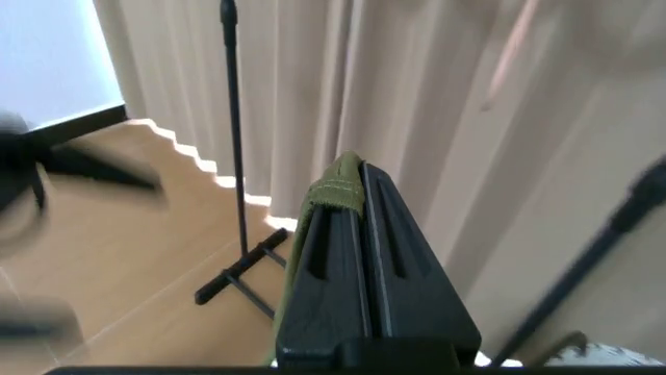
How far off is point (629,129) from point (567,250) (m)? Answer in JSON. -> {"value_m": 0.28}
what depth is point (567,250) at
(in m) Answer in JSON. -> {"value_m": 0.71}
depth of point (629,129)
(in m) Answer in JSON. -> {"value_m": 0.54}
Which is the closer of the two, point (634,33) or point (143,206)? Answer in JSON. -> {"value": "point (634,33)"}
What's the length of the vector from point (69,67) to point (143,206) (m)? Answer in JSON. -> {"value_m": 0.76}
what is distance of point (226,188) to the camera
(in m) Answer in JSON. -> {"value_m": 1.33}
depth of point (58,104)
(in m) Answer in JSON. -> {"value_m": 1.48}
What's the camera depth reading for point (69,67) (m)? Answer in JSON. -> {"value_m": 1.44}
